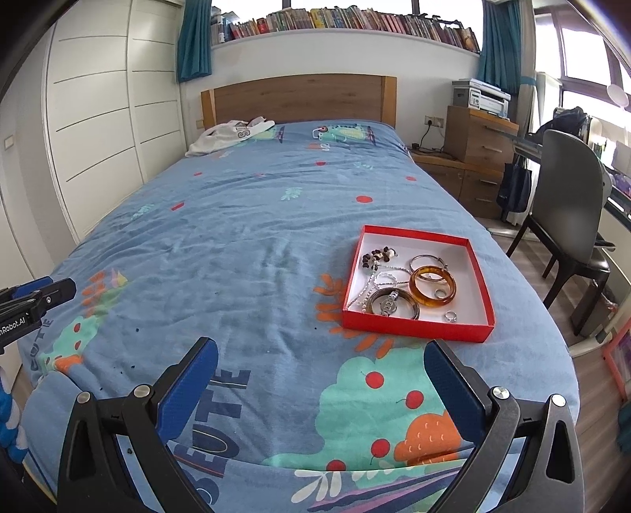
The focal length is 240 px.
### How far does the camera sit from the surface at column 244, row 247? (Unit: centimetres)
about 44.7 cm

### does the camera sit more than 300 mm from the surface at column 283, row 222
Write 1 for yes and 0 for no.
1

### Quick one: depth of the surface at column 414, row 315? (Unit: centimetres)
about 31.1 cm

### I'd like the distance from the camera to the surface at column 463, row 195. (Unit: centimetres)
about 155.8 cm

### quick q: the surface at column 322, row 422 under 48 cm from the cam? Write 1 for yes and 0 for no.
1

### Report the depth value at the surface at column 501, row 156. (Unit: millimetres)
about 1306 mm

